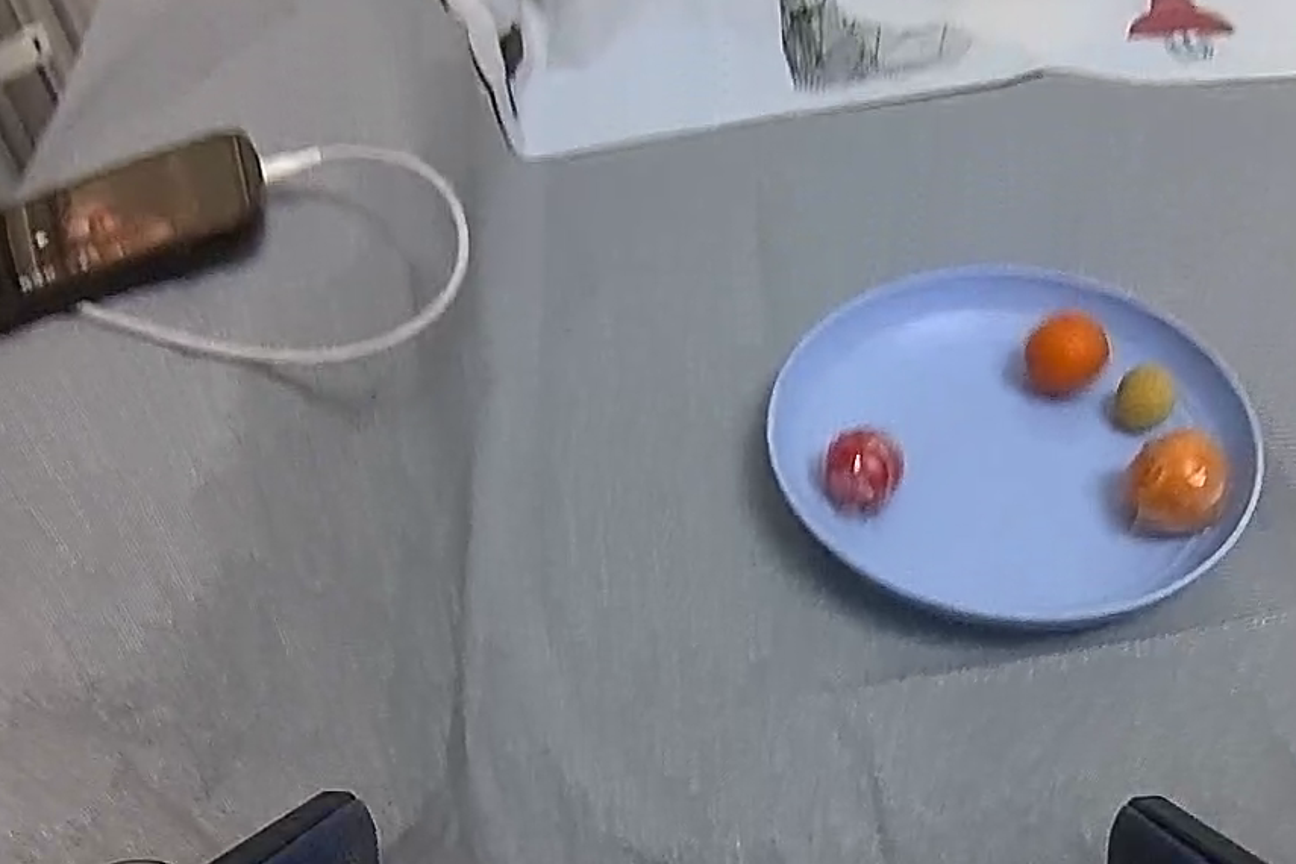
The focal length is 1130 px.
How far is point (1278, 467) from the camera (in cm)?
43.3
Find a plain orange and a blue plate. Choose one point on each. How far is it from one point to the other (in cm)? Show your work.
Plain orange: at (1066, 352), depth ≈ 45.8 cm
Blue plate: at (936, 566), depth ≈ 42.0 cm
Gap in the image plane ≈ 10.9 cm
Depth gap = 45.8 - 42.0 = 3.8 cm
Straight-line distance = sqrt(gap in the image plane^2 + depth gap^2) = sqrt(10.9^2 + 3.8^2) = 11.5 cm
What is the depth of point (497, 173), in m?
0.606
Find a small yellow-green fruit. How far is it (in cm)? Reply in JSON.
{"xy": [1145, 397], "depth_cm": 44.8}
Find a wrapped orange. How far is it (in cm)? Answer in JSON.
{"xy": [1173, 479], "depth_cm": 40.2}
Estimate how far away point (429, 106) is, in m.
0.494
